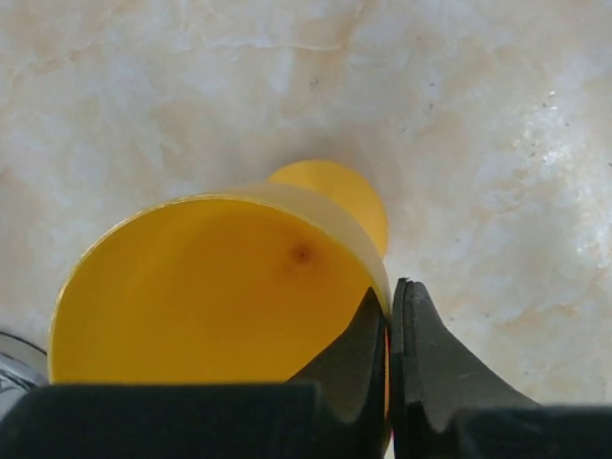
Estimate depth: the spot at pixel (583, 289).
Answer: 0.307 m
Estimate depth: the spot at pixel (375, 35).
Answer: 0.294 m
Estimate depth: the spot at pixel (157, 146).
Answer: 0.318 m
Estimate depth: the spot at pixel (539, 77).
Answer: 0.288 m
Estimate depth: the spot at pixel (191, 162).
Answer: 0.318 m
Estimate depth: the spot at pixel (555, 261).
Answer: 0.306 m
